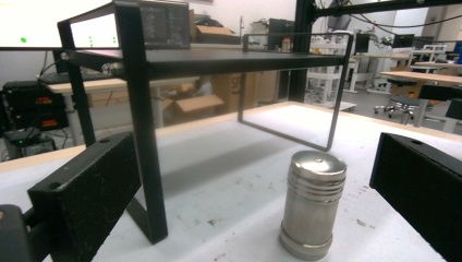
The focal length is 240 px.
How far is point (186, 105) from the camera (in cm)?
230.4
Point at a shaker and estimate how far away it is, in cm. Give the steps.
Position in the image: (313, 202)
Endpoints: (286, 199), (336, 211)
Size in pixels = sqrt((336 - 286)^2 + (211 - 199)^2) = 51 px
Actual size: about 3.7 cm
Distance from the camera = focal length * actual size / size in pixels = 240 * 3.7 / 51 = 17.4 cm
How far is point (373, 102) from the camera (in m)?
3.601
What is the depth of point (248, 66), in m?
0.223
